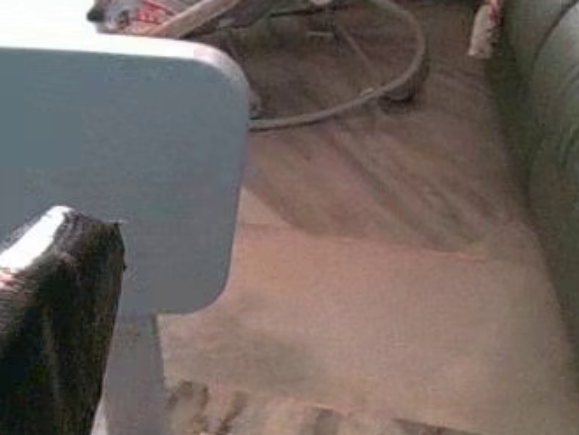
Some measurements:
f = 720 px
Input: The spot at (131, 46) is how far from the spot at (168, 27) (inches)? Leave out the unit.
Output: 31.7
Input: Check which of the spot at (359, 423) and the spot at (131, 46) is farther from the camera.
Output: spot at (359, 423)
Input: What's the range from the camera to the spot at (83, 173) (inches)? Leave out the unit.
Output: 16.3
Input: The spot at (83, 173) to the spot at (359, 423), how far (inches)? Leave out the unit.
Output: 24.2
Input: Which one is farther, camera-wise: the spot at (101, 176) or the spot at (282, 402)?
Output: spot at (282, 402)
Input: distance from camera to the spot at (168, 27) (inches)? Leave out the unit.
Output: 45.5
